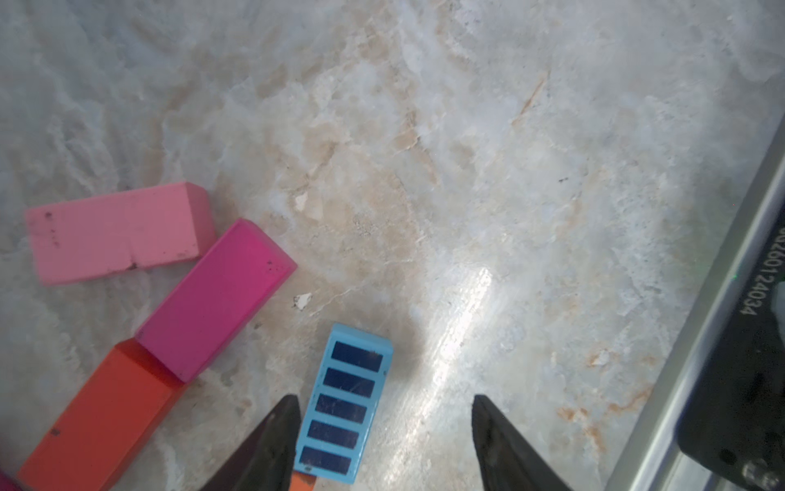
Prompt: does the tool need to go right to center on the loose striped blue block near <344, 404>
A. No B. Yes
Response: A.

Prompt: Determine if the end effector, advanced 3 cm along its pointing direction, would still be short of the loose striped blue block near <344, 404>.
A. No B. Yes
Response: A.

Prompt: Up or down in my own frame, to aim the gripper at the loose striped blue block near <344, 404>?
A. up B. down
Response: B.

